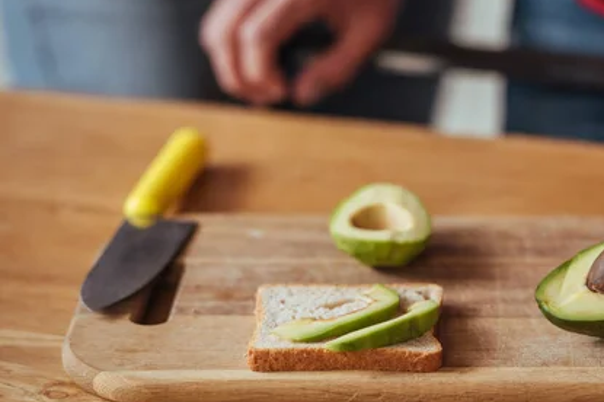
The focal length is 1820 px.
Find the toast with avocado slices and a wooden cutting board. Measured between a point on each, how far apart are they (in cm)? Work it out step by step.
Toast with avocado slices: pixel (347, 328), depth ~ 101.9 cm
Wooden cutting board: pixel (466, 331), depth ~ 105.9 cm
Gap across the image ~ 6.8 cm
Depth gap = 105.9 - 101.9 = 4.0 cm
Straight-line distance = sqrt(gap across the image**2 + depth gap**2) = sqrt(6.8**2 + 4.0**2) = 7.9 cm
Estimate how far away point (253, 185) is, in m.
1.272
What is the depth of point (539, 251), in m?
1.148
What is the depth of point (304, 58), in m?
1.484
